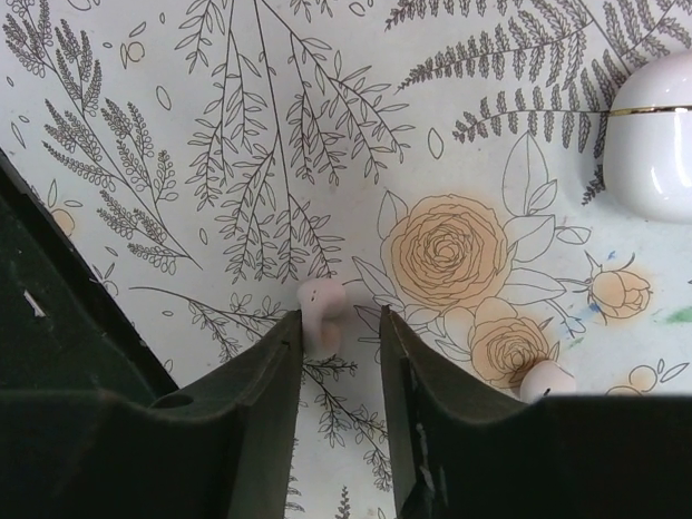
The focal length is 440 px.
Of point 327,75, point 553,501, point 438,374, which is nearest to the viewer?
point 553,501

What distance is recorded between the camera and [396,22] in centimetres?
13.1

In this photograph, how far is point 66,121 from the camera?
15.0cm

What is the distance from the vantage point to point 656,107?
109 millimetres

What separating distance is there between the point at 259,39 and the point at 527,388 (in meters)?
0.141

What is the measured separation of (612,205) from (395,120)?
72 millimetres

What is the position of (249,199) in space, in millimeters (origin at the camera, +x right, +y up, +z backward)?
(-33, 20, -149)

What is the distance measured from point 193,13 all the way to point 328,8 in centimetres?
4.3

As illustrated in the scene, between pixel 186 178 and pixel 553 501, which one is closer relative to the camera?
pixel 553 501

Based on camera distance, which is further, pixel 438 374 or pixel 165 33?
pixel 165 33

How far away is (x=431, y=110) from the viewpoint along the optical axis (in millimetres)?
135

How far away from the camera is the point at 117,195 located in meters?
0.154

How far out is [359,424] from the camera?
16.3 cm

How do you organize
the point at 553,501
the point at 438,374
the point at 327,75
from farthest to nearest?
1. the point at 327,75
2. the point at 438,374
3. the point at 553,501

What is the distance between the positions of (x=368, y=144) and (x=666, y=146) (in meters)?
0.080

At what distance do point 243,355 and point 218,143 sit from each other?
3.06 inches

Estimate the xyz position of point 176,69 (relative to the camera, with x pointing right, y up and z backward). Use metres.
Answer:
(-0.055, 0.062, -0.141)

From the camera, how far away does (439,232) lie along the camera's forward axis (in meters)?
0.144

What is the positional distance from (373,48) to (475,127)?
0.129 ft

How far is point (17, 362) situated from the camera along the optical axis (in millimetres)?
179

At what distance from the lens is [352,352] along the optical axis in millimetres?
157

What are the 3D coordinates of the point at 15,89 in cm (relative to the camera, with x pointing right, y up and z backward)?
(-11.4, 5.8, -14.9)
